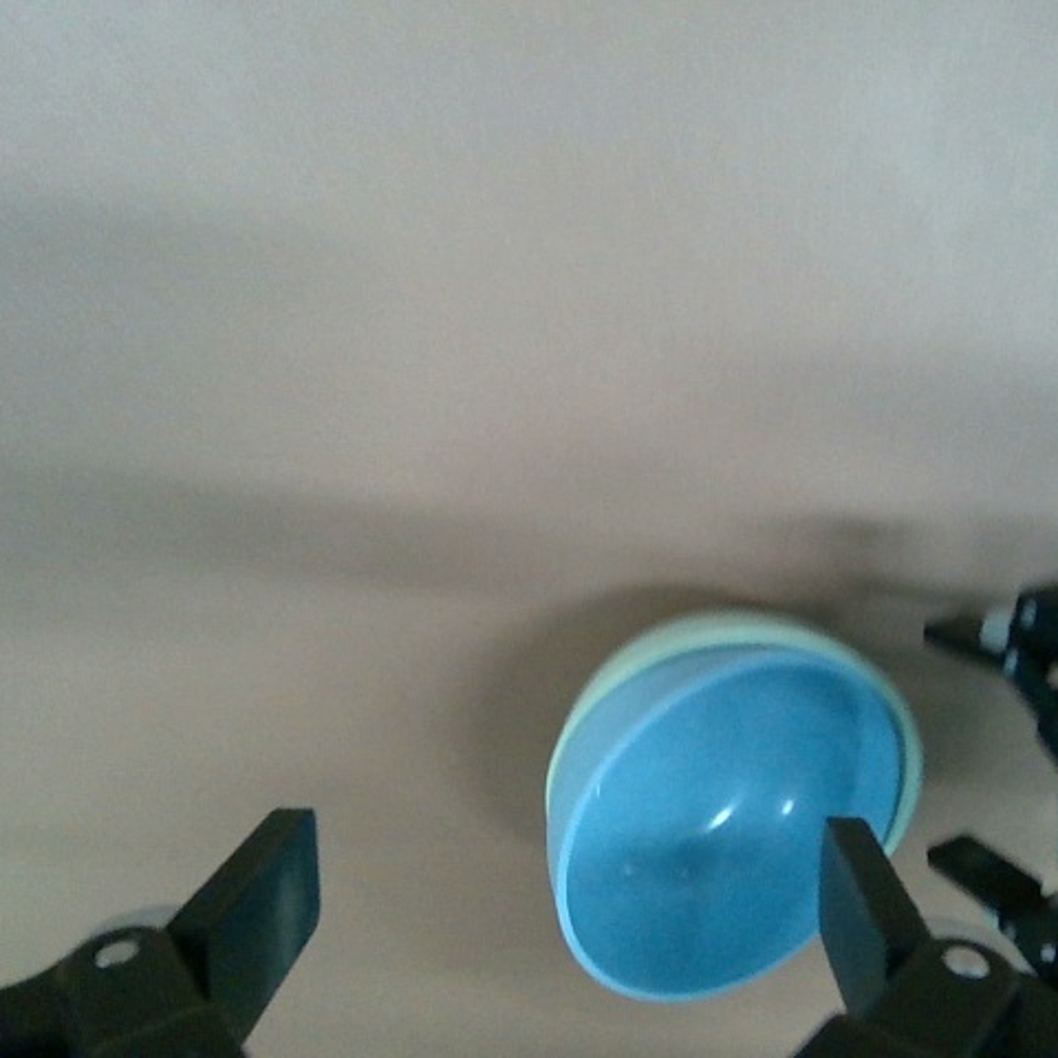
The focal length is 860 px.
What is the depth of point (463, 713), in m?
0.34
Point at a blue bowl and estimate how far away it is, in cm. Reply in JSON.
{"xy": [728, 732], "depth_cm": 33.4}
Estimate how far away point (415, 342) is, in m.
0.29
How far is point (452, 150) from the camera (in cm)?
26.8
